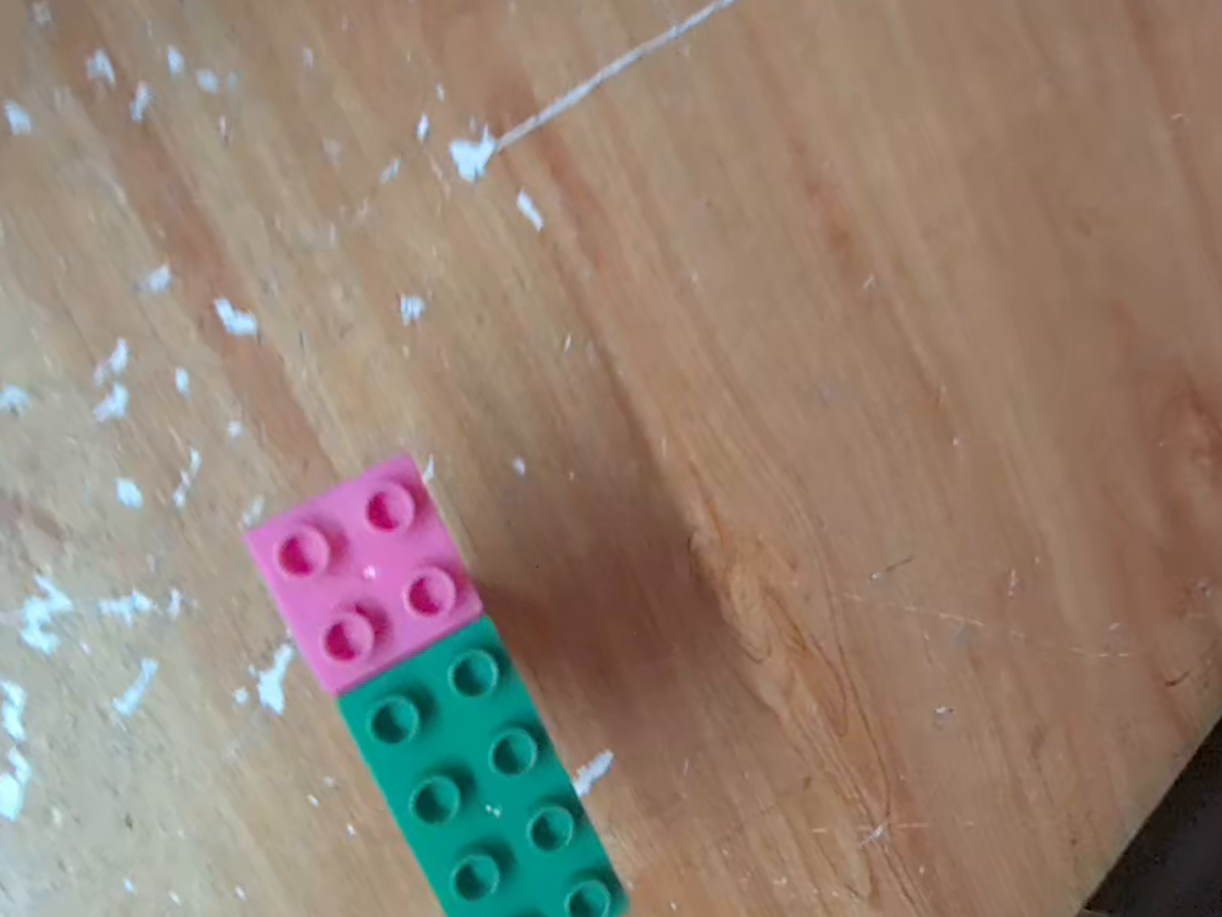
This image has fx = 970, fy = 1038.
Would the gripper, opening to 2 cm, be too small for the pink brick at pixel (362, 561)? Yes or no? yes
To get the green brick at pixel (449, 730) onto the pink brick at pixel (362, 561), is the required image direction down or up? up
